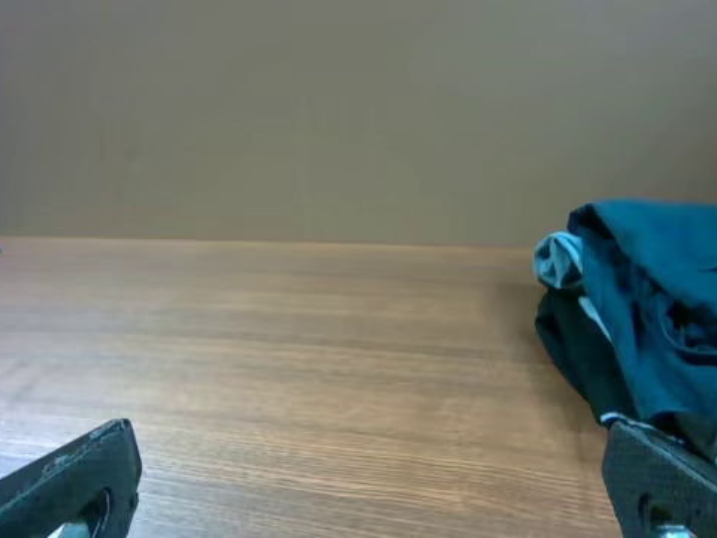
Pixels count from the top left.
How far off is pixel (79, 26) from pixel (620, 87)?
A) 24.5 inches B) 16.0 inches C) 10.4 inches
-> A
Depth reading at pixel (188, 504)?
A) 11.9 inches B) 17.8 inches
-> A
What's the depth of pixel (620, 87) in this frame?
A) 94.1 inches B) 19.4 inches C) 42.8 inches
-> B
